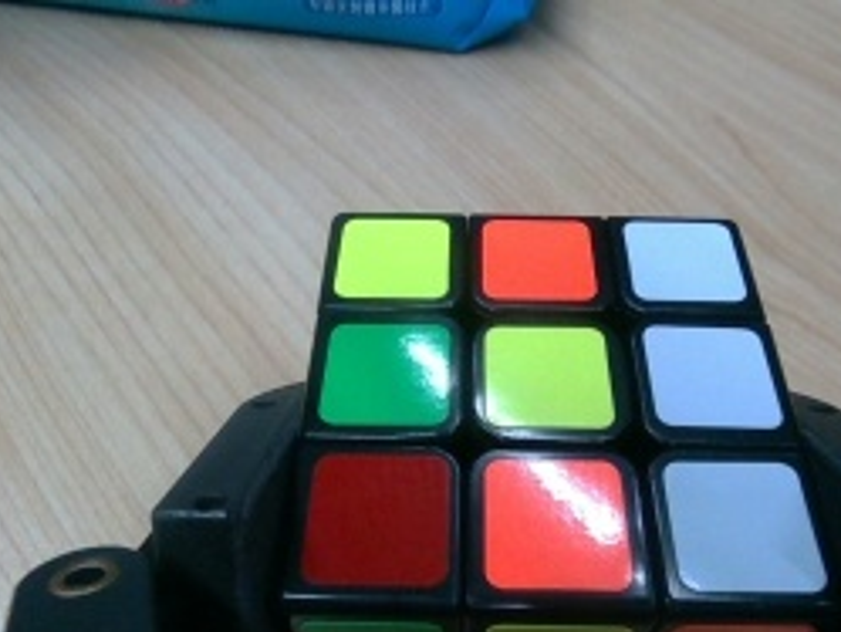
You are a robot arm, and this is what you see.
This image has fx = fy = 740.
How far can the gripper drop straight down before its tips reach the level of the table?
0.027 meters
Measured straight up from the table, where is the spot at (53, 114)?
0.000 meters
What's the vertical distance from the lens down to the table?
0.124 meters
